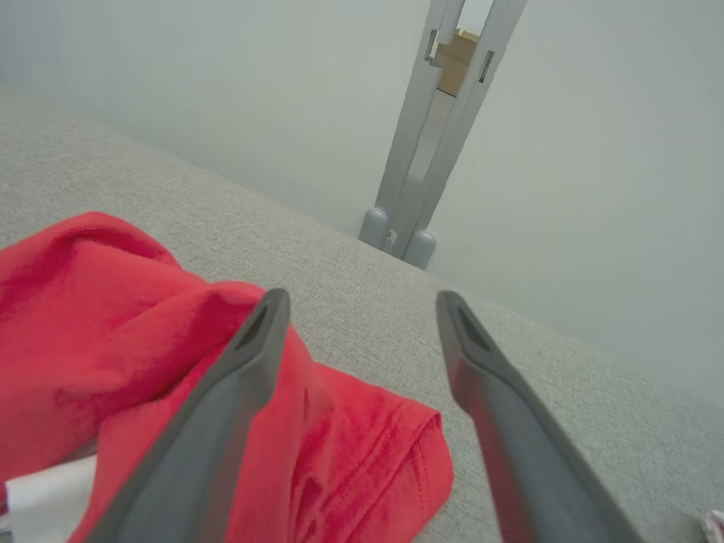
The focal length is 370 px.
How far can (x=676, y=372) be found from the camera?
590 millimetres

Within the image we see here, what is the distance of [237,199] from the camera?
35.2 cm

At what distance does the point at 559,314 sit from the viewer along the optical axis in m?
0.61

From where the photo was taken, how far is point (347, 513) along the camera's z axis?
0.16 meters

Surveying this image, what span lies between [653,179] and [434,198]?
27.3 centimetres

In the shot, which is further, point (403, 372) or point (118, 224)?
point (403, 372)

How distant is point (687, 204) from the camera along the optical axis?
45.5 cm

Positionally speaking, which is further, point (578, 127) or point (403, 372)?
point (578, 127)

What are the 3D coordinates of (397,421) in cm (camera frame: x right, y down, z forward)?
(1.8, 7.7, 19.0)

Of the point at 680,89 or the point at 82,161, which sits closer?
the point at 82,161

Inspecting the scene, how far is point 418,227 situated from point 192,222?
39.8cm

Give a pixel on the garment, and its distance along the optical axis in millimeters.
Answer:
(56, 340), 142 millimeters

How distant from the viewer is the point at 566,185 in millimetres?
495

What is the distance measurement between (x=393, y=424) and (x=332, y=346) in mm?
65

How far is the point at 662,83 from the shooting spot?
1.305ft

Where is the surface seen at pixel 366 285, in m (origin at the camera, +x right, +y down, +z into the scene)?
(0.003, 0.011, 0.295)

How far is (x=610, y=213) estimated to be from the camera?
495 mm

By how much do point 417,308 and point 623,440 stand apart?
0.16m
